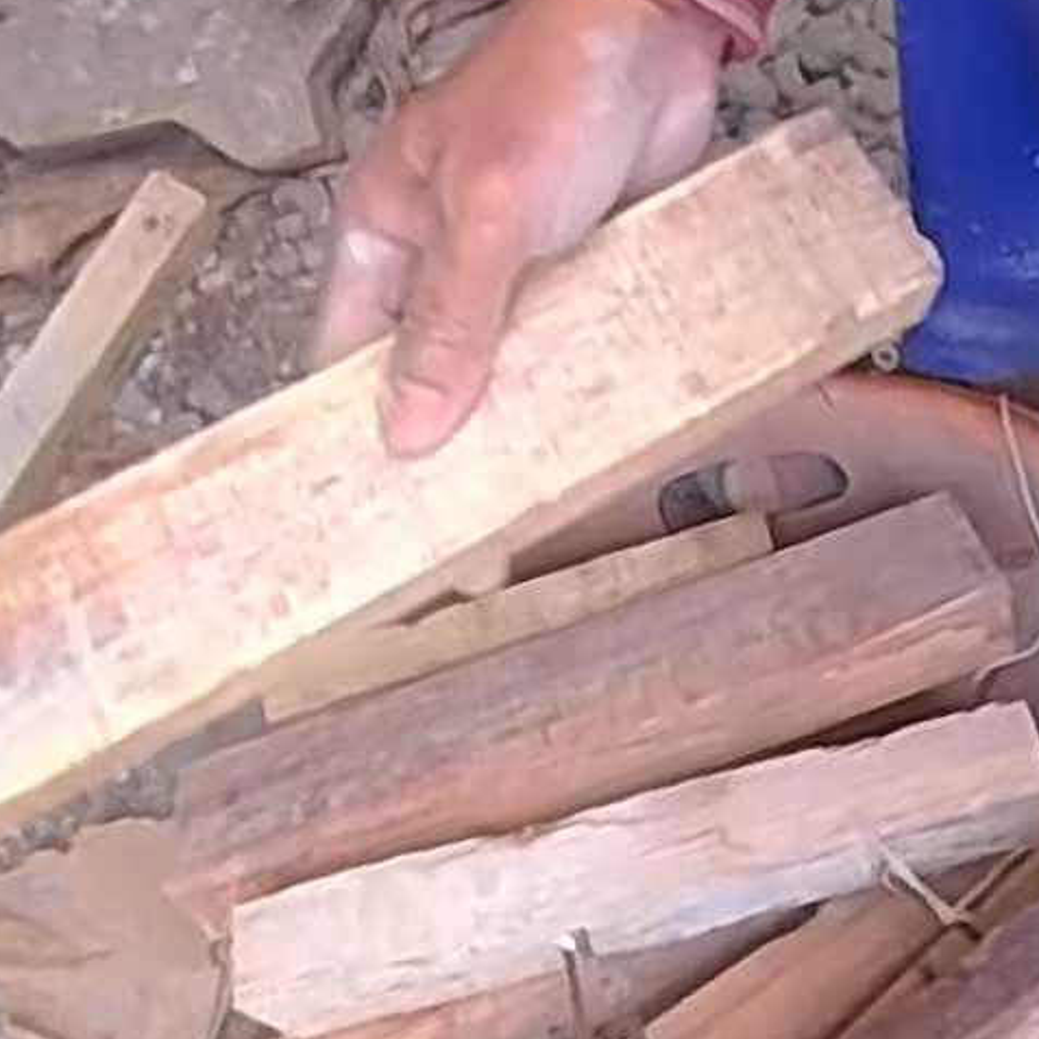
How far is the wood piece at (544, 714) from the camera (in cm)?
57.7
